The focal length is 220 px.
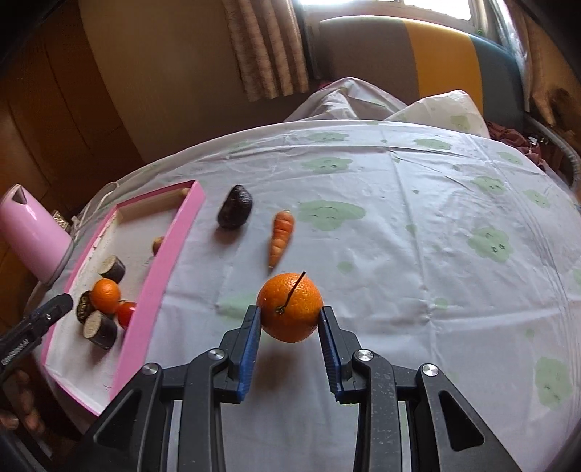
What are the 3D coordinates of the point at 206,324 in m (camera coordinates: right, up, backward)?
(-0.067, -0.058, -0.167)

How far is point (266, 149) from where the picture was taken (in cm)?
34.5

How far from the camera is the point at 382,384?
0.060 m

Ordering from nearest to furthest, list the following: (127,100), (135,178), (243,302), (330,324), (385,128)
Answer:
(330,324) → (243,302) → (385,128) → (135,178) → (127,100)

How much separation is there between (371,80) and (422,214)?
0.860 meters

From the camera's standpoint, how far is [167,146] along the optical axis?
1.309 metres

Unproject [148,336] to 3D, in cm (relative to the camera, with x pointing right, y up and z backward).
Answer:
(-12.6, -7.4, -16.2)

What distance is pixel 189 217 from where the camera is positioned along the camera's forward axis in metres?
0.251

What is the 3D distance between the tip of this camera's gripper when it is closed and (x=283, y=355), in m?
0.035

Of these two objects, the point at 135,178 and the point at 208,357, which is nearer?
the point at 208,357

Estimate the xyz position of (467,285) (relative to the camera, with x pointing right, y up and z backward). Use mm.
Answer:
(145, -26, -138)

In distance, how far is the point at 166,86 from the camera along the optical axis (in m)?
0.944

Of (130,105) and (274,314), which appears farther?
(130,105)

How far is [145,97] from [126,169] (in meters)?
0.563

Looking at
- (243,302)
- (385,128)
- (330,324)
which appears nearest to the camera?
(330,324)

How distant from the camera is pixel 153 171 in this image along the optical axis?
398 millimetres

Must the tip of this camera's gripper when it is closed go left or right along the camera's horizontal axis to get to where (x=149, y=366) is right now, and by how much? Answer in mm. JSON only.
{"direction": "left", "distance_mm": 54}

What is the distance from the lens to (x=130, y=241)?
266 millimetres

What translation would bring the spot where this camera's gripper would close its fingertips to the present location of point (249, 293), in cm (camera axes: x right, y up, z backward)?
(-3.3, 0.4, -5.1)

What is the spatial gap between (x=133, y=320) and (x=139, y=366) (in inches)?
1.59

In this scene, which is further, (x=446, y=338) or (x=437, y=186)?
(x=437, y=186)

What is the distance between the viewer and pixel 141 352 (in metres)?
0.145

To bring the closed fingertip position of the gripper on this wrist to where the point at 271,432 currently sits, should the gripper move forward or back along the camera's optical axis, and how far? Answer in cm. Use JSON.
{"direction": "back", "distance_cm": 2.4}

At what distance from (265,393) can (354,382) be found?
0.082m

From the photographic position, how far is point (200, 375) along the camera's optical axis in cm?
6.5

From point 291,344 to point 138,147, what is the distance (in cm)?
190.5

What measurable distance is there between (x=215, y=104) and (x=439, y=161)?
1.265 meters
